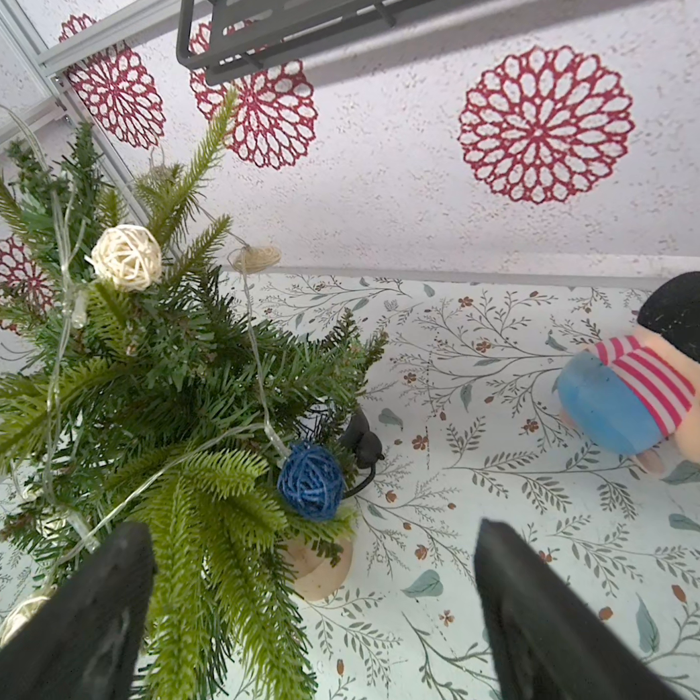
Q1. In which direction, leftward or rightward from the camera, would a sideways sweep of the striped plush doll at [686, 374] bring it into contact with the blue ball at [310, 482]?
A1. leftward

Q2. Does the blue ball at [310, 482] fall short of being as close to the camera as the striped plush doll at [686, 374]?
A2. no

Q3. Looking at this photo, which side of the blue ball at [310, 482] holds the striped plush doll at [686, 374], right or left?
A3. right

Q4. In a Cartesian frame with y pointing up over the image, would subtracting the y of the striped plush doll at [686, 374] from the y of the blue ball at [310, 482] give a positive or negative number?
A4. negative

